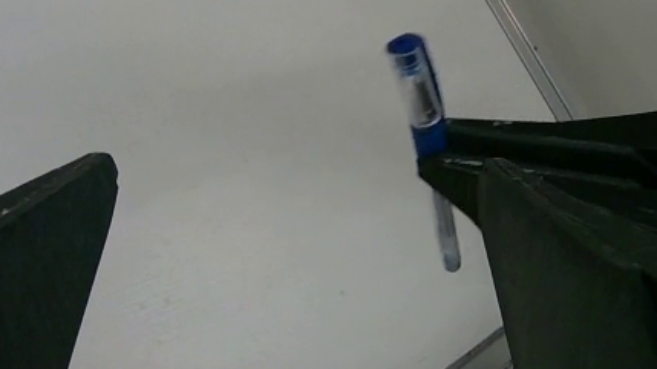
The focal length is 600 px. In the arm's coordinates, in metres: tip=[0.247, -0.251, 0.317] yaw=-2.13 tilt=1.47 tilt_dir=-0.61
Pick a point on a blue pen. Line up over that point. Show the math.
Blue pen: at (408, 52)
Spot straight below the gripper: (75, 353)
Offset right in the image ≈ 0.027 m
Offset up in the image ≈ 0.036 m
Image right, in the arm's axes = (cos(yaw), sin(yaw)) = (cos(-2.13), sin(-2.13)) = (-0.531, -0.848)
Image up, in the arm's axes = (-sin(yaw), cos(yaw)) = (0.848, -0.531)
Move = offset right × image right + offset up × image up = 0.027 × (-0.531, -0.848) + 0.036 × (0.848, -0.531) = (0.016, -0.042) m
Goal = tip + move = (0.247, -0.251) + (0.016, -0.042) = (0.263, -0.293) m
Length of the move = √(0.016² + (-0.042)²) = 0.045 m
Lined up before moving (within 0.02 m)? 0.045 ≥ 0.02, so no
